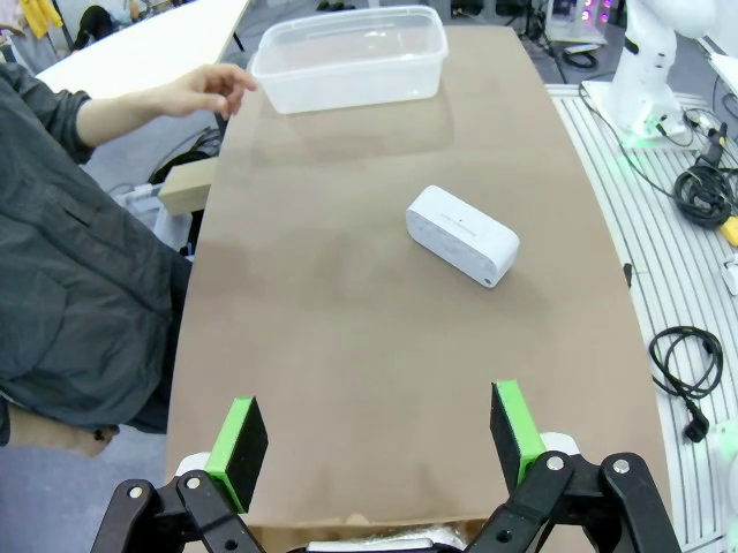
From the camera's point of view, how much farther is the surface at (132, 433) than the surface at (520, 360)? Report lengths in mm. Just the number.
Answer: 940
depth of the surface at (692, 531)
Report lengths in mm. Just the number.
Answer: 415
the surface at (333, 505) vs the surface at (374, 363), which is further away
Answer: surface at (374, 363)
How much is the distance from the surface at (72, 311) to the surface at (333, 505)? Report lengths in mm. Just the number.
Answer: 424
